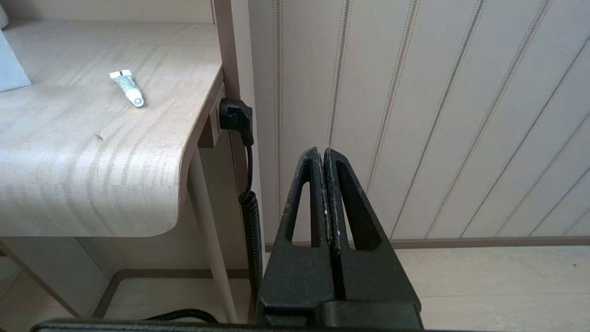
**For this image, determine the depth of the striped wall at (415, 115). In millimeters, please. Use a full sentence.**
Along the camera's viewing axis, the striped wall at (415, 115) is 708 millimetres out.

**Report the depth value at the spot at pixel (561, 311). In millimeters, please. Use a full sentence.**
The camera sees the spot at pixel (561, 311) at a depth of 874 millimetres.

**the depth at the spot at pixel (430, 188)? In millimeters, please. Use a full sentence.**
From where the picture was taken, the spot at pixel (430, 188) is about 867 millimetres away.

**What margin of depth does the spot at pixel (469, 213) have over the spot at pixel (279, 25)? In millimeters, please. Use a full sentence.**
Seen from the camera, the spot at pixel (469, 213) lies further off than the spot at pixel (279, 25) by about 381 millimetres.

